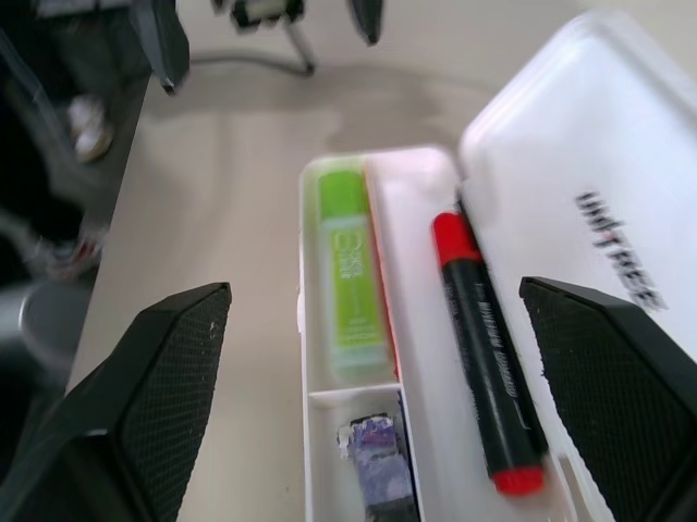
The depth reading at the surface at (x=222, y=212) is 257 mm.
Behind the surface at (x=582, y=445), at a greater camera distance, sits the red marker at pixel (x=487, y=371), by 94 mm.
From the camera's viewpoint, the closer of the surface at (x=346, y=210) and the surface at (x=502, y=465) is the surface at (x=502, y=465).
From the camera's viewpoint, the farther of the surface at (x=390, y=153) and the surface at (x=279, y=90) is the surface at (x=279, y=90).
